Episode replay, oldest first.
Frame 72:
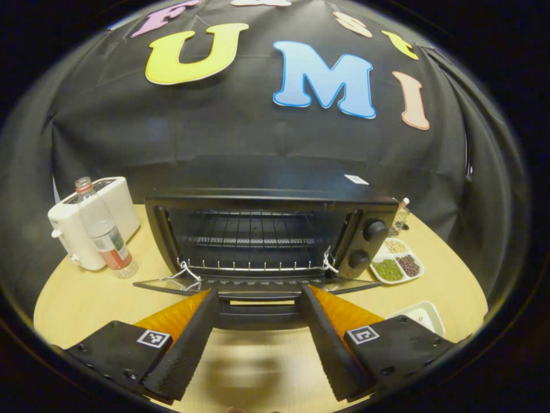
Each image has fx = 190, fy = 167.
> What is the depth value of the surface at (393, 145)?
51.9 cm.
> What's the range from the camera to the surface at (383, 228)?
Approximately 22.4 cm.
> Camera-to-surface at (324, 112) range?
Its depth is about 46.6 cm.
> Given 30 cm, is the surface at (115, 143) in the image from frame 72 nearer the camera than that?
No.
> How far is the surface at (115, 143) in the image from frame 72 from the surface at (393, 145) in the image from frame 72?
roughly 95.5 cm
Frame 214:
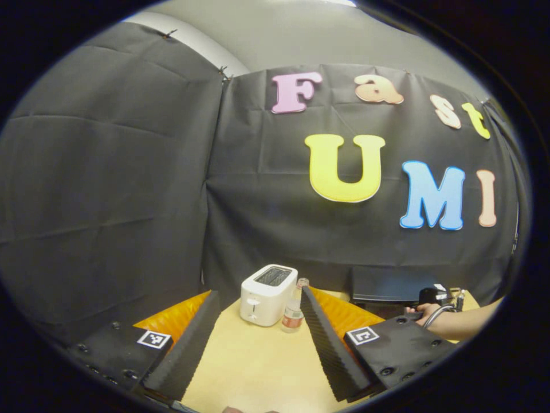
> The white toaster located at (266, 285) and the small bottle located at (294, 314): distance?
roughly 13.5 cm
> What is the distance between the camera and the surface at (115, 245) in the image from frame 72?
The depth is 23.4 cm.
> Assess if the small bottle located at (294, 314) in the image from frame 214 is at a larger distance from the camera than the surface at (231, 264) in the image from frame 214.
No.
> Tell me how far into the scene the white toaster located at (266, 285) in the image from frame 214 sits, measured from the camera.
The depth is 52.1 cm.
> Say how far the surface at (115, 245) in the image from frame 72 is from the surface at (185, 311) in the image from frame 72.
Looks like 27.1 cm.
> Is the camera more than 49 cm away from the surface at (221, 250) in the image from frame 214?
Yes.
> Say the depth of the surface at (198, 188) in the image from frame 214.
I'd say 83.6 cm.
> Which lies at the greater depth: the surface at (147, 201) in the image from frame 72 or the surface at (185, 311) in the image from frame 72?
I'd go with the surface at (147, 201) in the image from frame 72.
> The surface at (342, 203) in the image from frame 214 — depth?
I'd say 73.6 cm.
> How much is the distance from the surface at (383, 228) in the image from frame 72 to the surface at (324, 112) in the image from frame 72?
Straight line: 42.3 cm.
